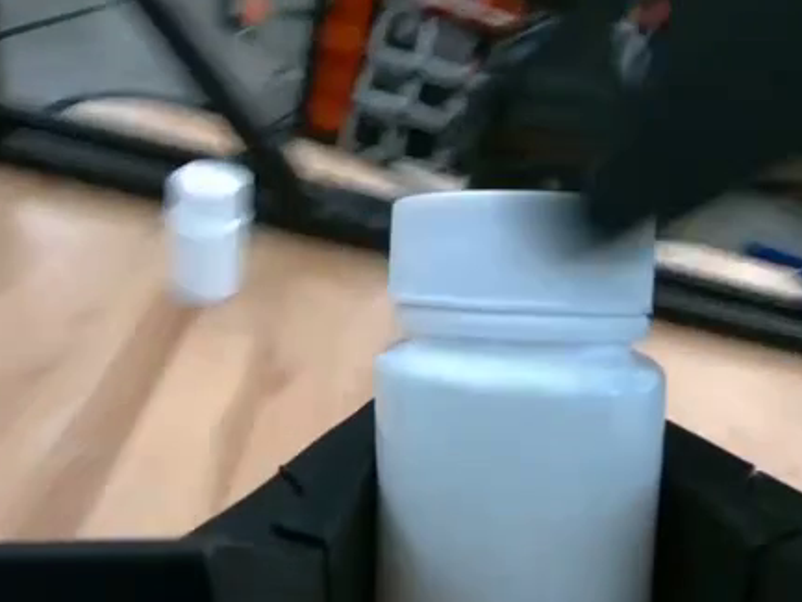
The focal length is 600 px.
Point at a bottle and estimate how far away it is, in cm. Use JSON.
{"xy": [519, 404], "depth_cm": 7.0}
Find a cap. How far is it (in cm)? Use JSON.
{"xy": [488, 258], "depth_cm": 7.2}
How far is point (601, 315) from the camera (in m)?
0.07
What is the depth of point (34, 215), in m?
0.36
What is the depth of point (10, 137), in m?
0.40
